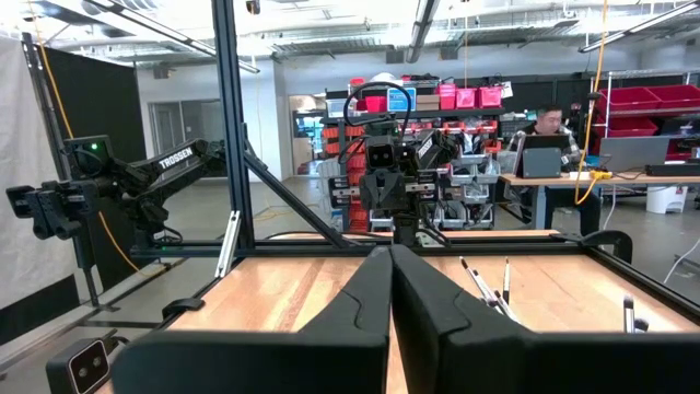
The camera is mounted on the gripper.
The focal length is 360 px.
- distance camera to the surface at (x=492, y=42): 460.2 centimeters
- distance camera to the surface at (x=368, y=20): 449.3 centimeters
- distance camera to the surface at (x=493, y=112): 211.5 centimeters
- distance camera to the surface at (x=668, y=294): 51.2 centimeters
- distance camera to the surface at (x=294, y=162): 493.1 centimeters
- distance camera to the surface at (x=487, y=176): 204.0 centimeters
